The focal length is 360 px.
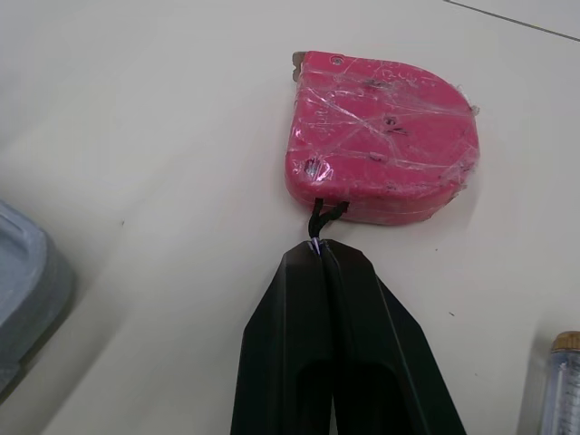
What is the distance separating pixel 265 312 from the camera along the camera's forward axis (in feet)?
0.239

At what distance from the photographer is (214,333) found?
0.089m

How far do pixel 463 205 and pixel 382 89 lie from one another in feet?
0.148

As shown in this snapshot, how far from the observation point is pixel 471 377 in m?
0.086

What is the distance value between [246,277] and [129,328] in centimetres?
3.2

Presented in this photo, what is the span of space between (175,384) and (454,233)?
0.088 meters

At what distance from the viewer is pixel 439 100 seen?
0.361 feet

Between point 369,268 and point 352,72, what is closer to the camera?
point 369,268

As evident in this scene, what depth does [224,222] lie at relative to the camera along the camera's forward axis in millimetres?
106

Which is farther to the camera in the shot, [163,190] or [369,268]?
[163,190]

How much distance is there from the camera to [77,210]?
10.4 centimetres

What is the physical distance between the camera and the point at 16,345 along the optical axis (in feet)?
0.258

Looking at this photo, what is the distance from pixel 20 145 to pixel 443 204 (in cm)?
13.6

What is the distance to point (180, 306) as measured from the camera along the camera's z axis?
0.303 ft

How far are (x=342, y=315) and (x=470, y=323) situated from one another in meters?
0.049

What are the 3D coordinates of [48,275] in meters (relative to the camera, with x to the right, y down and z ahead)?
(-0.056, 0.013, 0.080)

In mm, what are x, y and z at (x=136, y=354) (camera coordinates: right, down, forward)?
(-38, 33, 86)

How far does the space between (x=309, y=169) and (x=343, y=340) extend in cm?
5.1

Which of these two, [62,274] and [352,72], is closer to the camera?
[62,274]

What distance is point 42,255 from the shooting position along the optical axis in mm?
79

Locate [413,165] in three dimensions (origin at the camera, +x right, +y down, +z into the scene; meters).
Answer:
(0.034, -0.015, 0.098)
